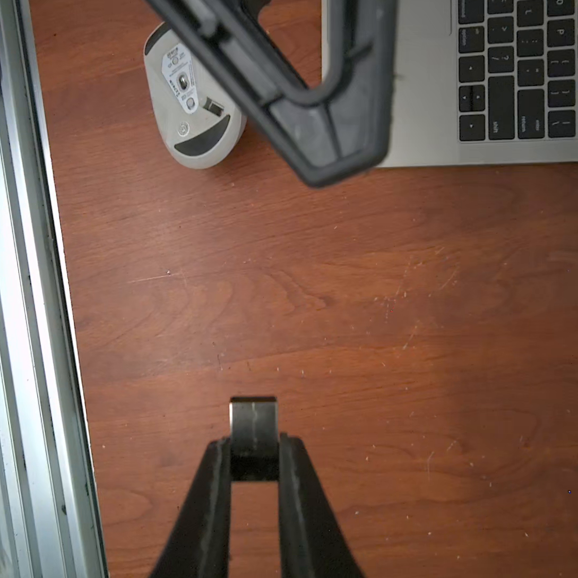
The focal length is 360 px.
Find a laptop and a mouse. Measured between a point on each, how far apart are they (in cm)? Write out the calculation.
Laptop: pixel (569, 53), depth ≈ 23.9 cm
Mouse: pixel (201, 121), depth ≈ 24.2 cm
Difference across the image ≈ 25.1 cm
Depth difference = 24.2 - 23.9 = 0.3 cm
Total distance = √(difference across the image² + depth difference²) = √(25.1² + 0.3²) = 25.1 cm
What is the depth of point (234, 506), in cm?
26.3
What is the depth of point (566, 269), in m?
0.247
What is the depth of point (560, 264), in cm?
24.7
